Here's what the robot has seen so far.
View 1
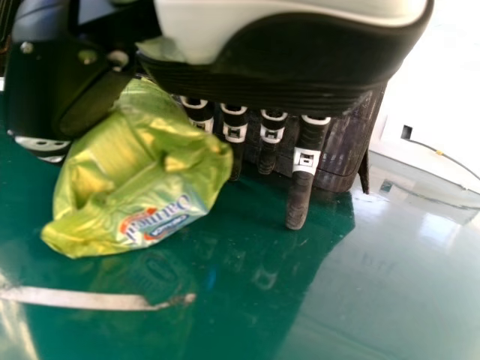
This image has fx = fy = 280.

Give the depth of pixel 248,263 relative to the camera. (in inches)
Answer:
About 4.1 inches.
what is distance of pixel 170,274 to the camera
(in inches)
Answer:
About 3.4 inches.
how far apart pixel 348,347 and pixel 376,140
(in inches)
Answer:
About 25.3 inches.
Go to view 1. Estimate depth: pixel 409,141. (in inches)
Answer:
About 23.7 inches.
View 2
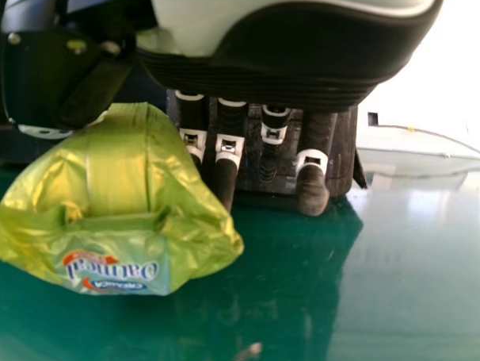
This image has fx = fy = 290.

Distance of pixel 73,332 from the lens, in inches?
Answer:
About 2.9 inches.
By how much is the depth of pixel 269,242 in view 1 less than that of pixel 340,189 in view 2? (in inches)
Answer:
2.5 inches.
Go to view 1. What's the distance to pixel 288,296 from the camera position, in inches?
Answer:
About 3.5 inches.
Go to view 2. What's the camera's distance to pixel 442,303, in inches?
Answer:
About 3.4 inches.
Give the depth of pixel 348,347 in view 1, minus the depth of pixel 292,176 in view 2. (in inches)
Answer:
-4.6 inches.
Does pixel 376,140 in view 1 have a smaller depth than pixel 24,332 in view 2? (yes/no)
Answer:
No.
